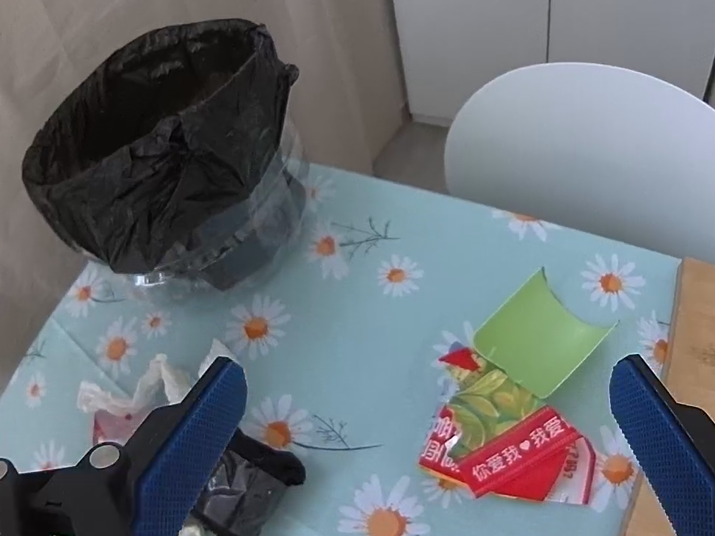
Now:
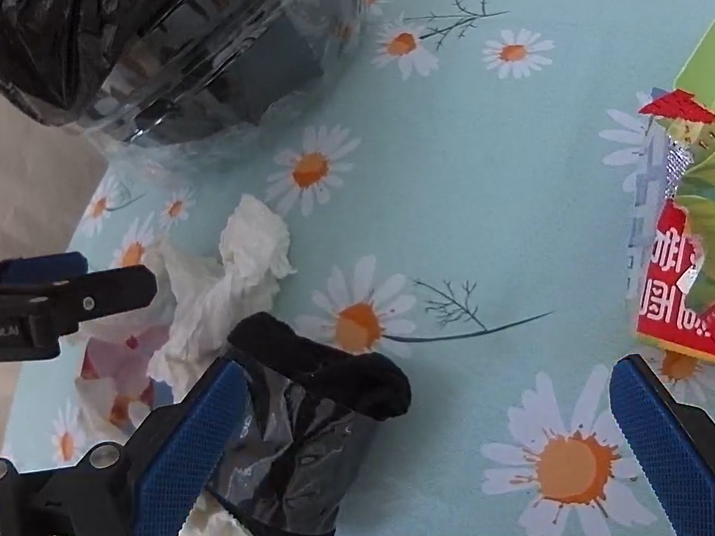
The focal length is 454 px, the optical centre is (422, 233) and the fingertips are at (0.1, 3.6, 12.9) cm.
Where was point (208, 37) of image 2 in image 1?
[208, 244]
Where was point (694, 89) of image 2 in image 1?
[479, 344]
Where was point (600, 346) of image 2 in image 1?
[407, 467]
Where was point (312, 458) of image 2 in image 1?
[256, 496]
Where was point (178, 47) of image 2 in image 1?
[189, 249]
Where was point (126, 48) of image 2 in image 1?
[162, 258]
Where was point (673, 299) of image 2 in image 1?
[441, 451]
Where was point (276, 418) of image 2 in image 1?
[238, 478]
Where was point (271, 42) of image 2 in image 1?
[245, 252]
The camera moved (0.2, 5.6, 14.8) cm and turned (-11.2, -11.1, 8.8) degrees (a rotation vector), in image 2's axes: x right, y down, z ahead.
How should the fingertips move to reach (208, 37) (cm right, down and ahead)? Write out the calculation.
Same point in image 1: (208, 244)
Lens distortion: too large to triangulate
Estimated depth ≈ 17.7 cm
Right of the camera ≈ -9.9 cm
Down from the camera ≈ -9.0 cm
From the fingertips = (right, down, depth) - fingertips = (-9.9, -9.0, 17.7) - (0.1, 3.6, 12.9) = (-10.0, -12.6, 4.8) cm
Between the fingers? no
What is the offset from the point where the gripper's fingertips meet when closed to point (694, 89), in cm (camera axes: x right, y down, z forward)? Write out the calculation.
Same point in image 1: (479, 344)
Lens distortion: too large to triangulate
Estimated depth ≈ 14.2 cm
Right of the camera ≈ 10.2 cm
Down from the camera ≈ -5.4 cm
From the fingertips = (right, down, depth) - fingertips = (10.2, -5.4, 14.2) - (0.1, 3.6, 12.9) = (10.1, -9.0, 1.3) cm
Between the fingers? no
